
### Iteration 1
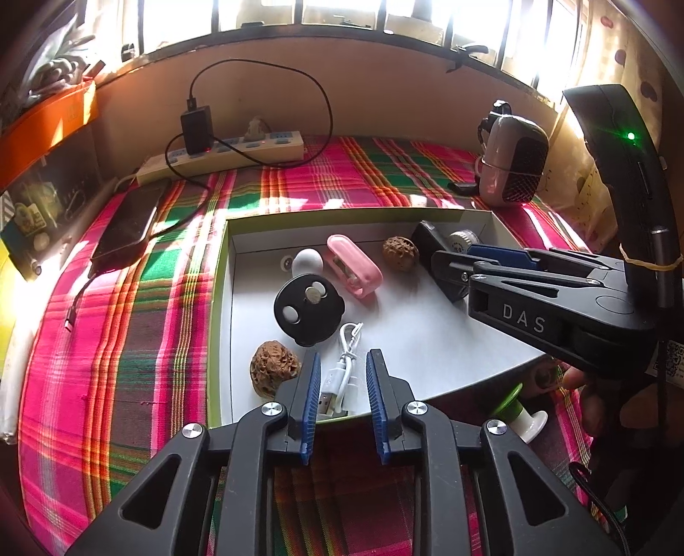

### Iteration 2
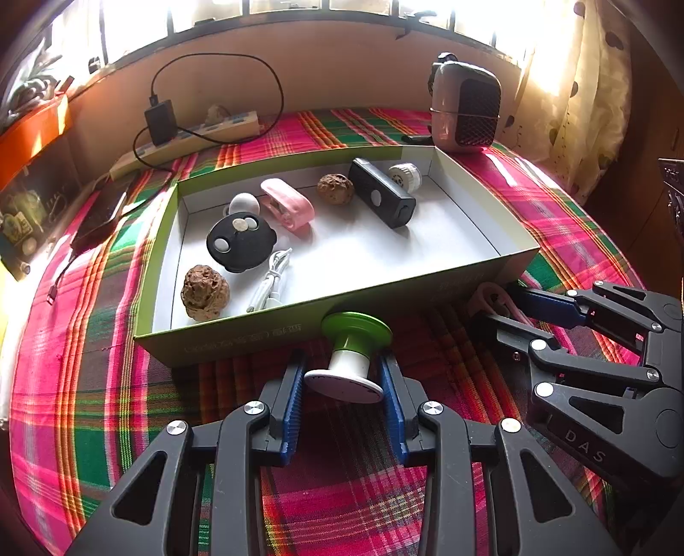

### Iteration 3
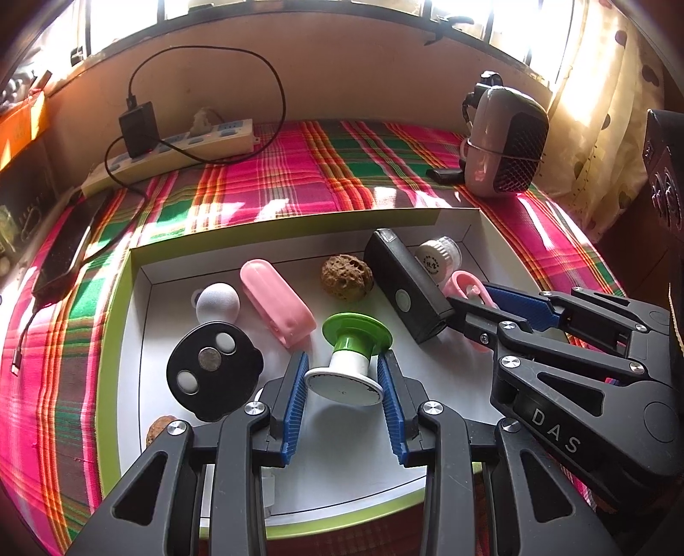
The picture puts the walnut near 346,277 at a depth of 5 inches.
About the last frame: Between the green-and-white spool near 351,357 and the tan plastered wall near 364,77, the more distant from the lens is the tan plastered wall.
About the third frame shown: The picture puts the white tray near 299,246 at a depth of 6 inches.
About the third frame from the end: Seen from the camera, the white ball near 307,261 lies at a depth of 7 inches.
